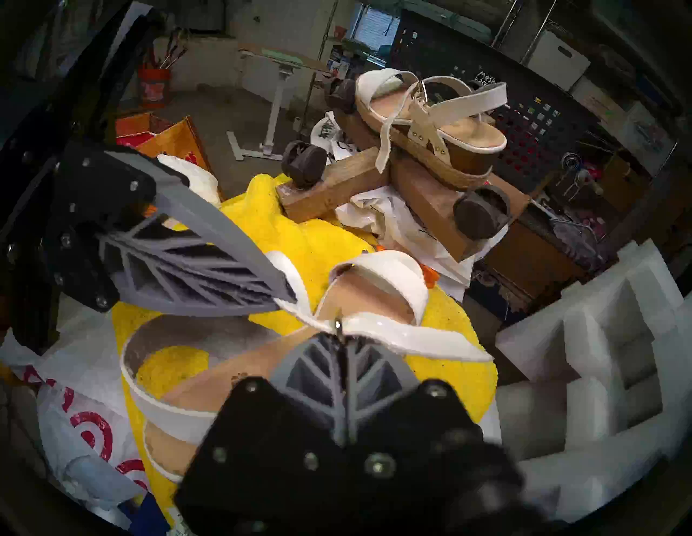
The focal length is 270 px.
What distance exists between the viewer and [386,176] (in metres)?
0.342

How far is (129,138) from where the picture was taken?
1.243 feet

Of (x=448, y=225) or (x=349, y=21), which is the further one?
(x=349, y=21)

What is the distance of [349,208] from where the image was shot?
0.349 metres

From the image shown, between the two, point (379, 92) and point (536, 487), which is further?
point (536, 487)

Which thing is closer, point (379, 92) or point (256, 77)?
point (379, 92)

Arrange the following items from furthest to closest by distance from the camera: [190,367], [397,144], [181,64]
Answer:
[181,64] → [397,144] → [190,367]

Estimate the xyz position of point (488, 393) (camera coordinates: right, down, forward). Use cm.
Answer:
(15.8, 14.4, 26.3)

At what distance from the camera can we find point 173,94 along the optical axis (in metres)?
2.280

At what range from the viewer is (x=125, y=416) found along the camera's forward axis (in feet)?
0.472

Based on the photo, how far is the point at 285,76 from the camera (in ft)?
5.535

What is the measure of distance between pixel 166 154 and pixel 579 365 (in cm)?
108.0

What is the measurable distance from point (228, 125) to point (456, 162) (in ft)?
8.138

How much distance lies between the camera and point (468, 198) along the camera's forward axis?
23.1cm

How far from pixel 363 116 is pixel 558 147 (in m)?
0.454

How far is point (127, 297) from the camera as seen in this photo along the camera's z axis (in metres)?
0.084

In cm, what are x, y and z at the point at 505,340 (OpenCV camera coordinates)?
(66.6, 32.5, 101.0)

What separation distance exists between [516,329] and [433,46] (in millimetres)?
1019

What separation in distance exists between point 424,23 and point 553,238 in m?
1.396

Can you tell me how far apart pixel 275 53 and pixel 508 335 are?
7.102 feet

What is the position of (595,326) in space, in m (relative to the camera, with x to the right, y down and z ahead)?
(0.830, 0.214, 0.718)

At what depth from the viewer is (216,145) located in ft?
6.300

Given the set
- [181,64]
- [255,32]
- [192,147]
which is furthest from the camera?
[255,32]
